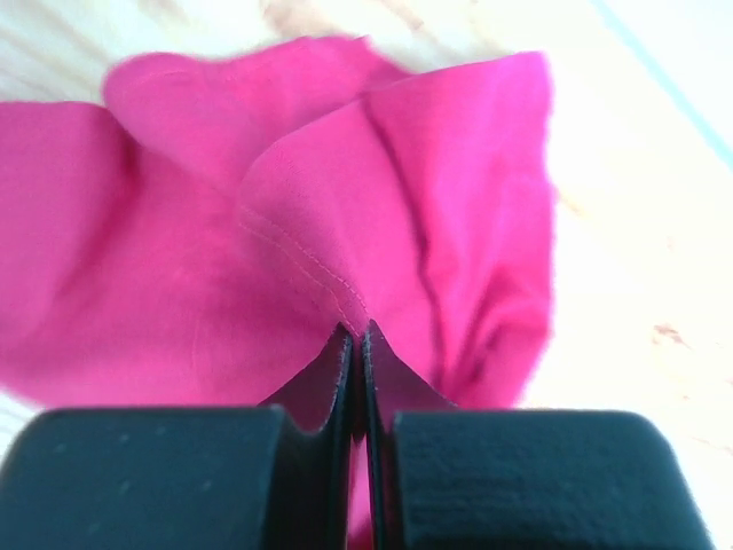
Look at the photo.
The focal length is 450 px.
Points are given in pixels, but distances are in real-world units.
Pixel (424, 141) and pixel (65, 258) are 16.1cm apart.
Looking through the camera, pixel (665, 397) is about 34.6cm away.
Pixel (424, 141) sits 21.1cm from the camera.
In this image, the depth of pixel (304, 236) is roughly 19.2cm.
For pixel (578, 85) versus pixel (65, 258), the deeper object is pixel (578, 85).
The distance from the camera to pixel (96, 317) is 17.6cm.
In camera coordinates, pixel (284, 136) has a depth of 19.4cm.
